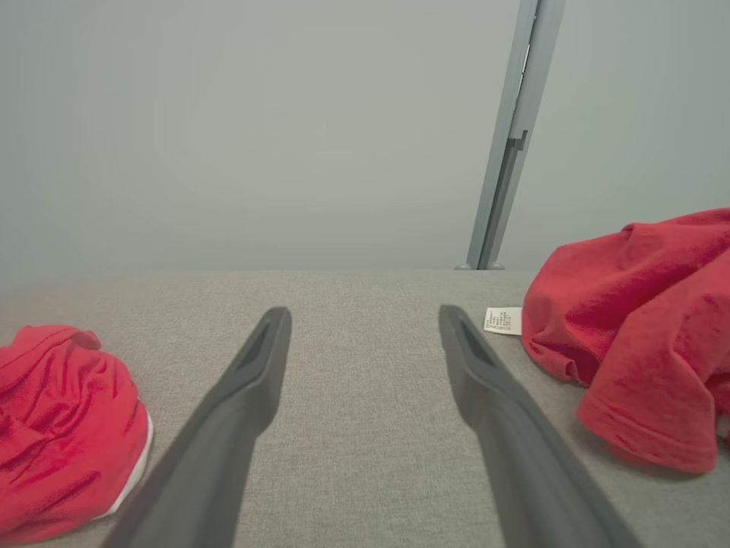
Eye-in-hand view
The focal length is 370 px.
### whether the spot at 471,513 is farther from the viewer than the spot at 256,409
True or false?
true

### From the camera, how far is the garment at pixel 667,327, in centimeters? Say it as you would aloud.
nineteen centimetres

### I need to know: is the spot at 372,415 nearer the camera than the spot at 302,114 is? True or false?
true

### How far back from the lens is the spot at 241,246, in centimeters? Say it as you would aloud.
sixty-nine centimetres

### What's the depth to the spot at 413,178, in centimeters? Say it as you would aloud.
sixty-eight centimetres

